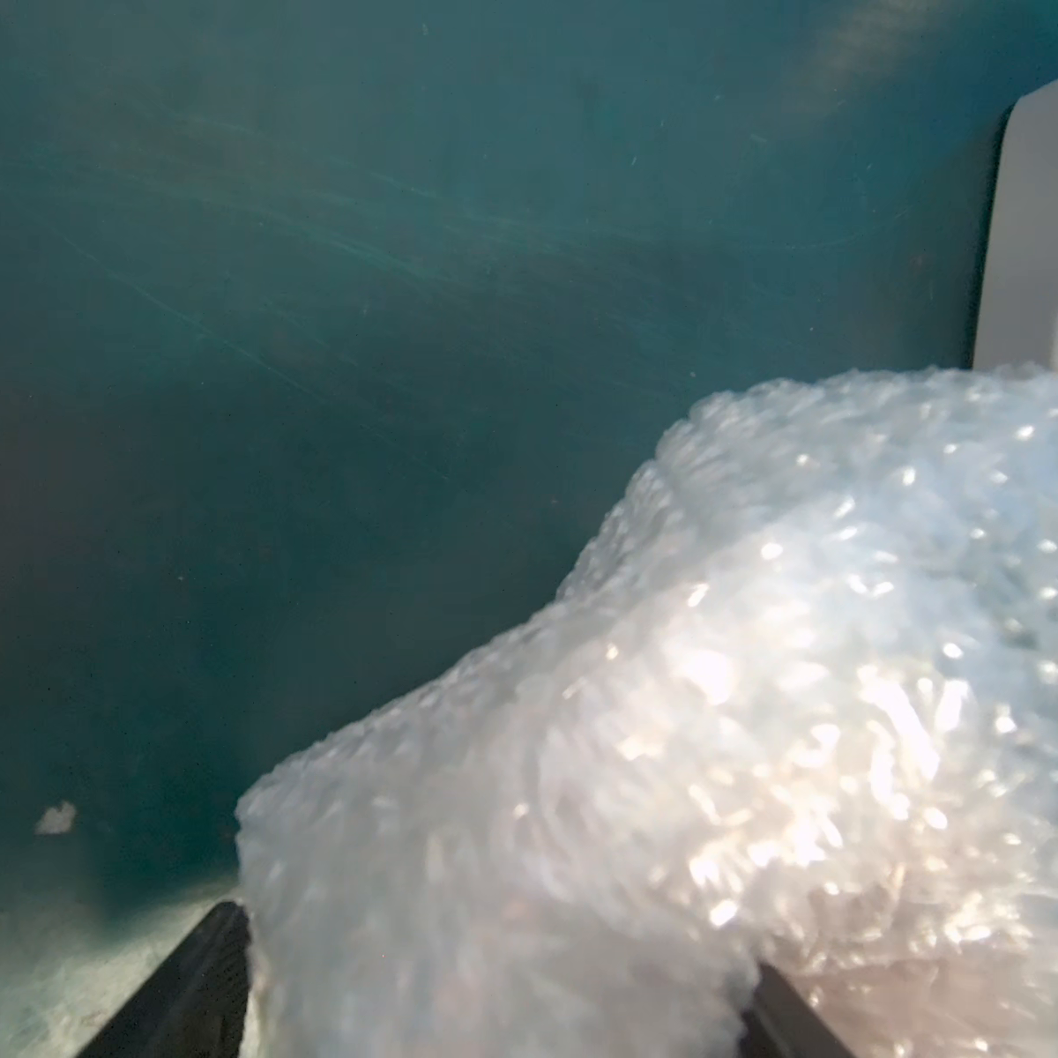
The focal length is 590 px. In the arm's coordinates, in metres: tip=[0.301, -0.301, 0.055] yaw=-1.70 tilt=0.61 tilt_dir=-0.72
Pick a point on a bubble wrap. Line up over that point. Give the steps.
Bubble wrap: at (897, 538)
Spot straight below the gripper: (398, 791)
Error right in the picture ≈ 0.033 m
Error up in the picture ≈ 0.051 m
Picture right, in the arm's axes = (cos(yaw), sin(yaw)) = (cos(-1.70), sin(-1.70)) = (-0.129, -0.992)
Picture up, in the arm's axes = (-sin(yaw), cos(yaw)) = (0.992, -0.129)
Move = error right · picture right + error up · picture up = 0.033 · (-0.129, -0.992) + 0.051 · (0.992, -0.129) = (0.046, -0.039) m
Goal = tip + move = (0.301, -0.301) + (0.046, -0.039) = (0.347, -0.340) m
Length of the move = √(0.046² + (-0.039)²) = 0.060 m
Lined up before moving (within 0.02 m)? 0.060 ≥ 0.02, so no
